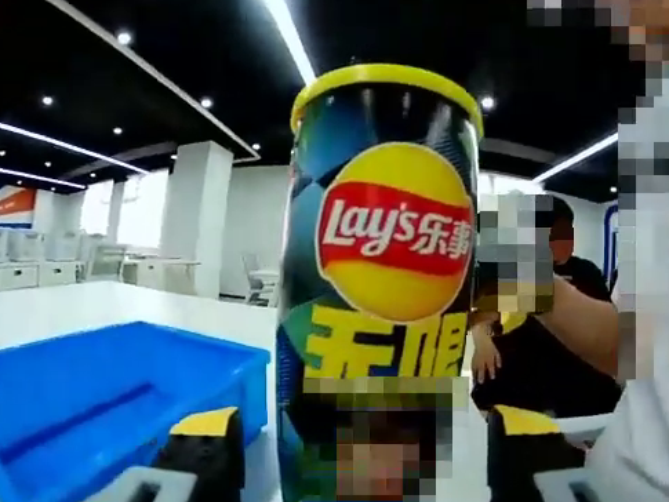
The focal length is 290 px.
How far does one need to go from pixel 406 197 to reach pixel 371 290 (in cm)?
2.3

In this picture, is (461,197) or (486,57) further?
(486,57)

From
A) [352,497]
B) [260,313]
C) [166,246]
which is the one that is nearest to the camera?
[352,497]

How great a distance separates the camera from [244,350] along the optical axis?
214 millimetres

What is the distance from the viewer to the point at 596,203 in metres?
3.57

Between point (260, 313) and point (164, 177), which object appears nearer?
point (260, 313)

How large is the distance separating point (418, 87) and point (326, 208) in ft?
0.14

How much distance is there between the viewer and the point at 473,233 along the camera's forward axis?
0.241ft

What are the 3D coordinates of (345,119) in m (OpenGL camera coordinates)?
(0.002, 0.034, -0.070)

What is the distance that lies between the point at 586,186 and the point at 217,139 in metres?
6.27

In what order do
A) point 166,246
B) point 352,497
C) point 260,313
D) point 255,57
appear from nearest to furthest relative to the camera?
point 352,497 → point 260,313 → point 255,57 → point 166,246

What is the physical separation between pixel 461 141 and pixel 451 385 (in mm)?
67

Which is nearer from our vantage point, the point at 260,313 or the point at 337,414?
the point at 337,414

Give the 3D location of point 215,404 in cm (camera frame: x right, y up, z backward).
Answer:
(-7.0, -8.5, -13.9)

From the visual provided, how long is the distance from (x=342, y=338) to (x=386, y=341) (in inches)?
0.40

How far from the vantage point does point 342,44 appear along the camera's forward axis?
2.21 m

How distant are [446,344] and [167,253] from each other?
4.58m

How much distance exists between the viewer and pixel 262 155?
4835mm

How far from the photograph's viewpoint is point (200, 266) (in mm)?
3803

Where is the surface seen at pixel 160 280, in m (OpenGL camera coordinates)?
(-1.869, -0.274, -2.704)

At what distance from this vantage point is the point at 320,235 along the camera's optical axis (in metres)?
0.07

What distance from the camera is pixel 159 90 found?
2739 mm

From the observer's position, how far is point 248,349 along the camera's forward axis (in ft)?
0.71
